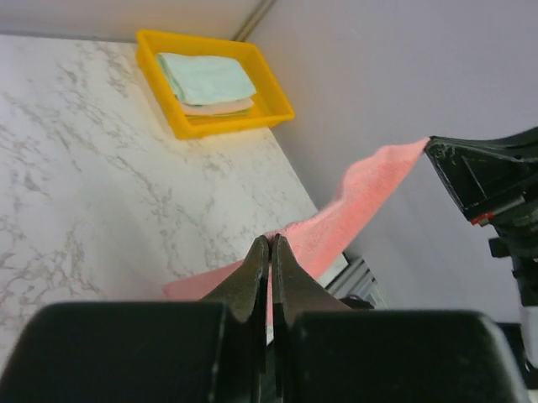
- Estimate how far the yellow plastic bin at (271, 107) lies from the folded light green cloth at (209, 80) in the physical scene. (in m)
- Roughly 0.219 metres in a straight line.
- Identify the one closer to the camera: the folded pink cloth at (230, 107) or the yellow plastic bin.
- Going with the folded pink cloth.
